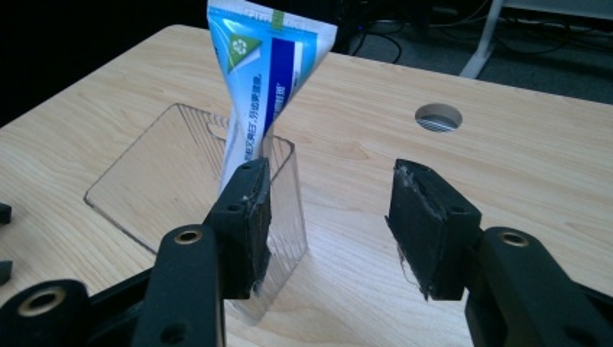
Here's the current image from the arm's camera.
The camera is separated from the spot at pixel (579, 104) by 33.2 cm.
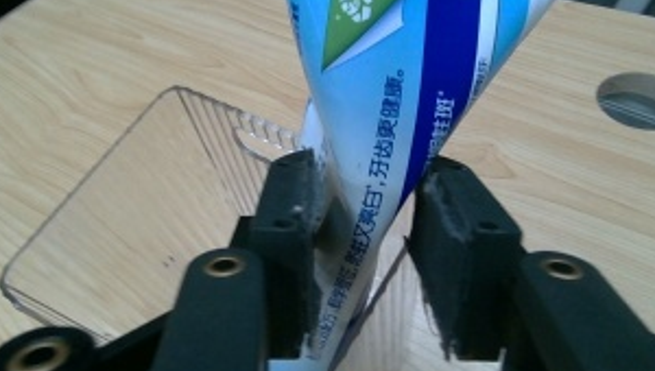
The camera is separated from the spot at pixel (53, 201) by 31.1 cm.
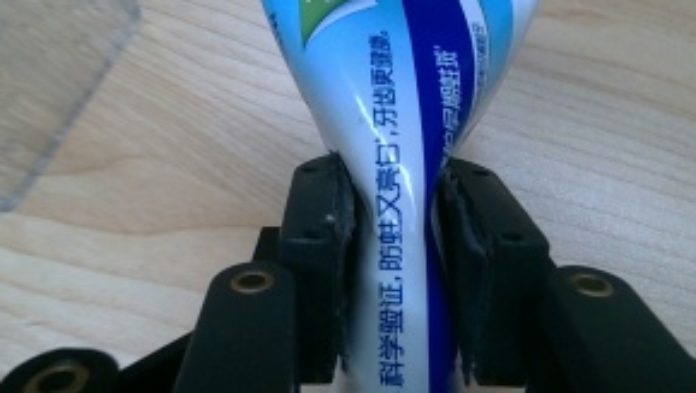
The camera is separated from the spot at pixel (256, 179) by 15.2 cm.
